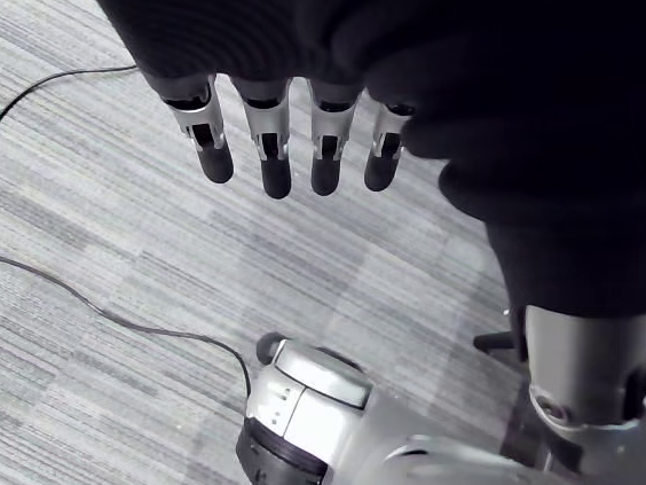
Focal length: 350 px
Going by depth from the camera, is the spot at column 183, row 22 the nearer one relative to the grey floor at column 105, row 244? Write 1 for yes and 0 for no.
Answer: 1
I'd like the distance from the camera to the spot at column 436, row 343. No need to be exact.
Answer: Relative to the camera, the spot at column 436, row 343 sits at a depth of 0.62 meters.
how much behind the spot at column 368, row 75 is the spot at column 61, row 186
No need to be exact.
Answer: The difference in camera distance, the spot at column 61, row 186 minus the spot at column 368, row 75, is 0.52 meters.
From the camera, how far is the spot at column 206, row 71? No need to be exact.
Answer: In camera coordinates, the spot at column 206, row 71 has a depth of 0.08 meters.
